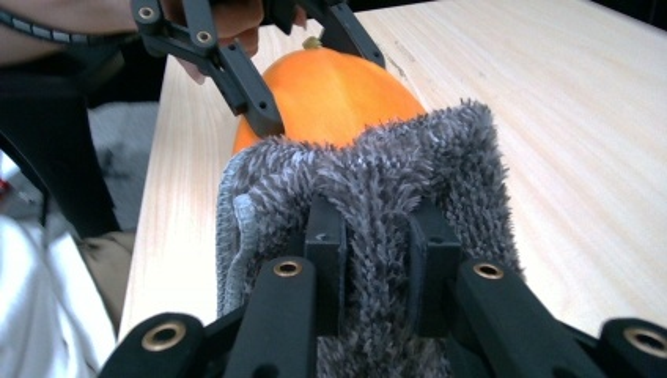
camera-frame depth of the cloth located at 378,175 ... 8.2 centimeters
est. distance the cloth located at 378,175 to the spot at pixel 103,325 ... 29.3 centimeters
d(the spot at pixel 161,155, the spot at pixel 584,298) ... 33.1 centimeters
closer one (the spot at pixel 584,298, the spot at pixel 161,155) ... the spot at pixel 584,298
